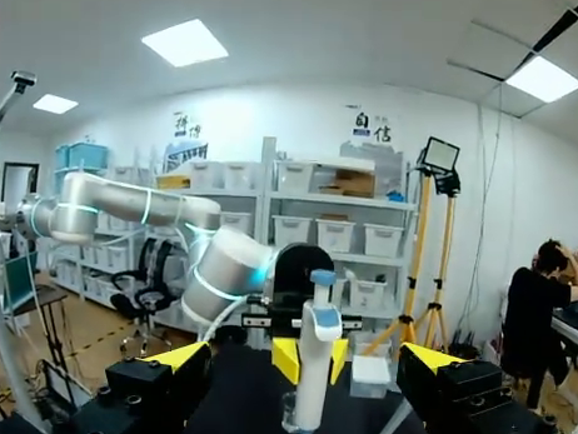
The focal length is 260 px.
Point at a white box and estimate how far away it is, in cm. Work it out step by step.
Position in the image: (383, 239)
Edge pixels: (365, 239), (399, 243)
Apparent span = √((399 - 365)² + (243 - 239)²) = 34 px
Actual span ≈ 25.7 cm
Depth = focal length · actual span / apparent span = 260 · 25.7 / 34 = 196.5 cm
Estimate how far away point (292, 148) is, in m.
2.399
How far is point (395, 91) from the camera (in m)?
2.180
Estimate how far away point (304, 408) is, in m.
0.197
